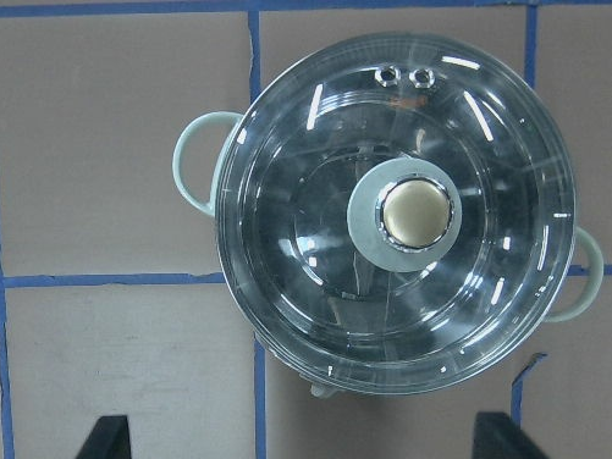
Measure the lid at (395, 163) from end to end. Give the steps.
True size ≈ 22.8 cm
Endpoints: (395, 34), (395, 392)
Size in the image = 392 - 34 = 358 px
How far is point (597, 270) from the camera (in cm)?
39.8
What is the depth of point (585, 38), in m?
0.495
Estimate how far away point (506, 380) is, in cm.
52.9
